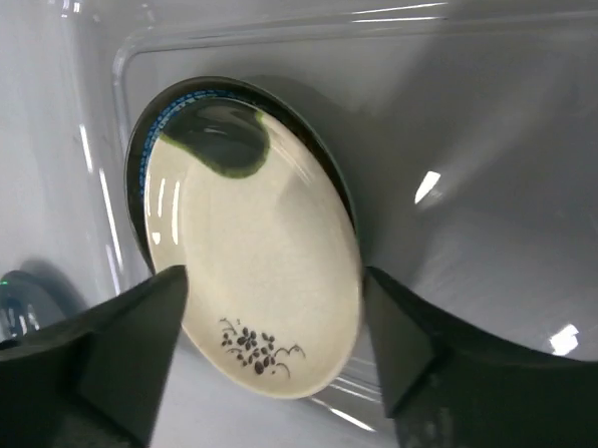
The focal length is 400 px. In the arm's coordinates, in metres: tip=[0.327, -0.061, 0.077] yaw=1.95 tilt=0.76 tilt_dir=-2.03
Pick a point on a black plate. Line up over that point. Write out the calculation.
Black plate: pixel (185, 92)
Going straight down, the gripper lands at: (313, 250)
Error right in the image ≈ -0.063 m
Error up in the image ≈ 0.066 m
Image right, in the arm's axes = (cos(yaw), sin(yaw)) = (cos(1.95), sin(1.95)) = (-0.370, 0.929)
Image up, in the arm's axes = (-sin(yaw), cos(yaw)) = (-0.929, -0.370)
Move = error right × image right + error up × image up = -0.063 × (-0.370, 0.929) + 0.066 × (-0.929, -0.370) = (-0.038, -0.083) m
New position = tip + move = (0.327, -0.061) + (-0.038, -0.083) = (0.289, -0.144) m
Length of the move = √((-0.038)² + (-0.083)²) = 0.091 m
Lined up before moving (within 0.02 m)? 0.091 ≥ 0.02, so no
